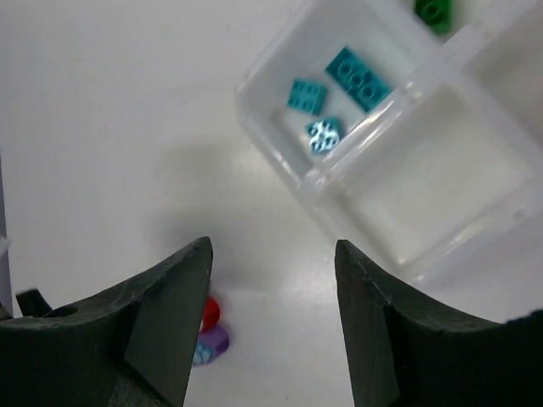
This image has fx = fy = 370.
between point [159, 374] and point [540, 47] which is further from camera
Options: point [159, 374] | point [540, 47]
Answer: point [540, 47]
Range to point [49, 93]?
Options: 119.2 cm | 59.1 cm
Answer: 59.1 cm
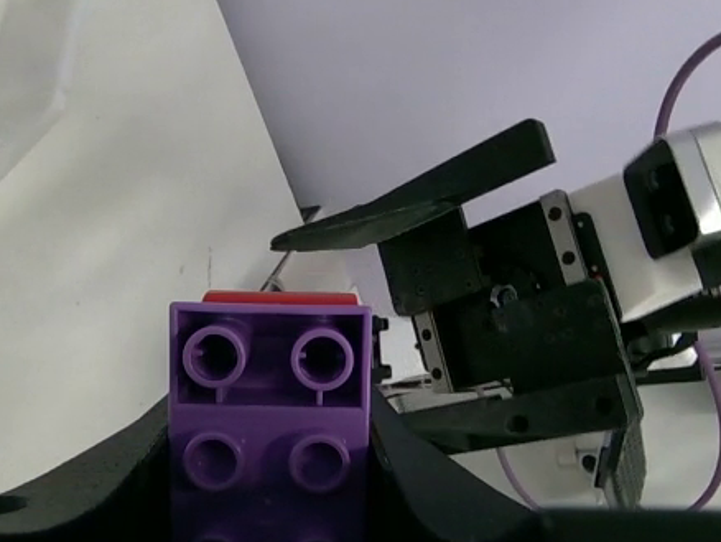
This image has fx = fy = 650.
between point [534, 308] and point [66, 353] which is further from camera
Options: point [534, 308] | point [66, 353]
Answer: point [66, 353]
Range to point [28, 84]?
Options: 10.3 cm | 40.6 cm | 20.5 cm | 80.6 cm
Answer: 40.6 cm
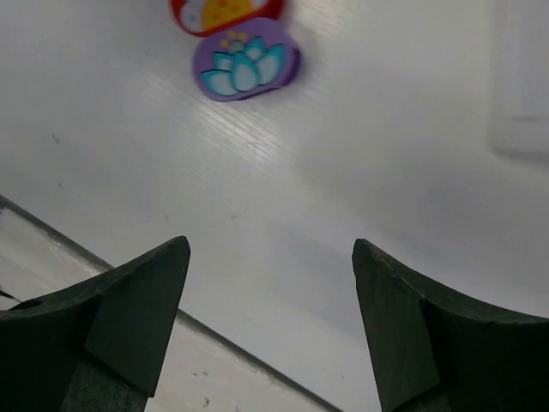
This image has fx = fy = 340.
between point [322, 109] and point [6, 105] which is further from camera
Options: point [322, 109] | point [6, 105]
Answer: point [6, 105]
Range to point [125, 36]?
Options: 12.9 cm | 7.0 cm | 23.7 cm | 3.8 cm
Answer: 23.7 cm
